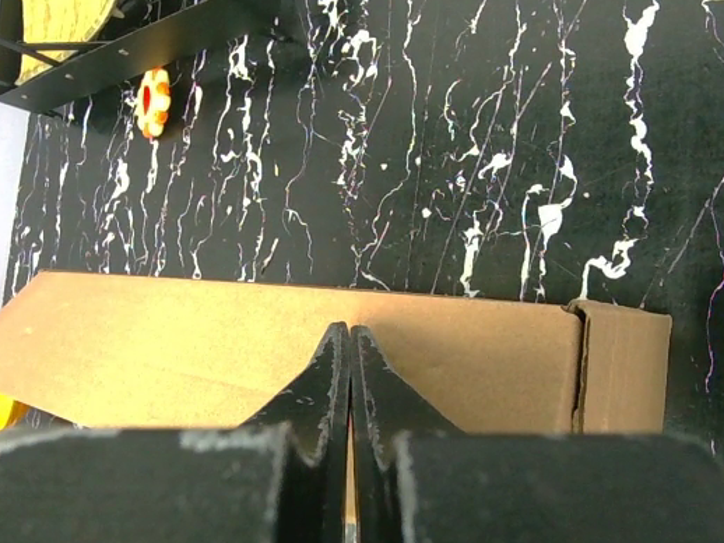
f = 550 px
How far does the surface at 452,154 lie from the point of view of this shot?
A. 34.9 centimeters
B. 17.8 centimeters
A

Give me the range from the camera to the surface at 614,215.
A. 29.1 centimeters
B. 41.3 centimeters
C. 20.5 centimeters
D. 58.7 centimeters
A

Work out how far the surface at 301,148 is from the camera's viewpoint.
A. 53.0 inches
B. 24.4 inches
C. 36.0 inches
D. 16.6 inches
D

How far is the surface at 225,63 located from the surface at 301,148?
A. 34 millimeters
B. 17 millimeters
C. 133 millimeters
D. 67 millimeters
C

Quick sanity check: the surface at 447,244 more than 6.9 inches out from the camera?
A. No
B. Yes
B

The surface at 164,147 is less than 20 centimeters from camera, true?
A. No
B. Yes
A

